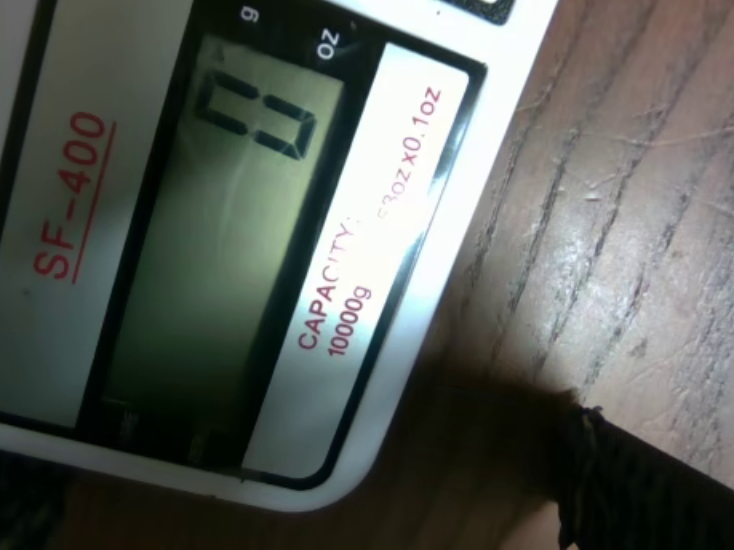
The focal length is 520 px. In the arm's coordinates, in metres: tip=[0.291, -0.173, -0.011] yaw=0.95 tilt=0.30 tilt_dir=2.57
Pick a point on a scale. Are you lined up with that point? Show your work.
Scale: at (146, 171)
Where the gripper would land: (309, 446)
Error right in the picture ≈ -0.021 m
Error up in the picture ≈ 0.049 m
Picture right, in the arm's axes = (cos(yaw), sin(yaw)) = (cos(0.95), sin(0.95)) = (0.582, 0.813)
Picture up, in the arm's axes = (-sin(yaw), cos(yaw)) = (-0.813, 0.582)
Move = error right × picture right + error up × picture up = -0.021 × (0.582, 0.813) + 0.049 × (-0.813, 0.582) = (-0.052, 0.011) m
Goal = tip + move = (0.291, -0.173) + (-0.052, 0.011) = (0.239, -0.162) m
Distance to move = √((-0.052)² + 0.011²) = 0.053 m
Lined up (within 0.02 m)? 0.053 ≥ 0.02, so no
